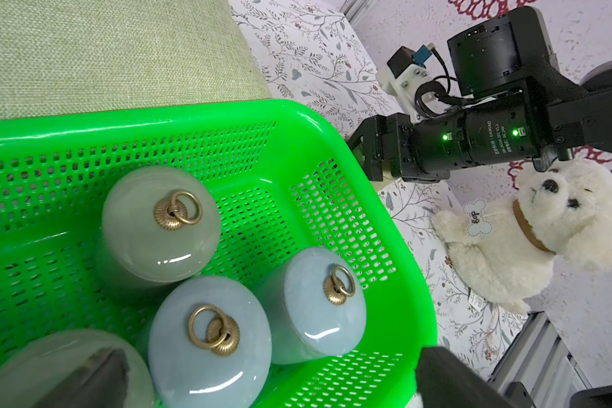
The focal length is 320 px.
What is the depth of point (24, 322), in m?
0.222
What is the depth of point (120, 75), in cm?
23.0
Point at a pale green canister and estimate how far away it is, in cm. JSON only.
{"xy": [5, 375], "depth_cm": 14.5}
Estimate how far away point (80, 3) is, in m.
0.216
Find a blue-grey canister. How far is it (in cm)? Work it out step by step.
Location: (210, 381)
Endpoints: (147, 351), (271, 351)
Size in the image = 271 - 147 = 124 px
Actual size ≈ 7.4 cm
Distance from the camera = focal length × actual size / size in the image = 320 × 7.4 / 124 = 19.1 cm
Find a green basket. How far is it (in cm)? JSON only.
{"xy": [140, 117], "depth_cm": 23.5}
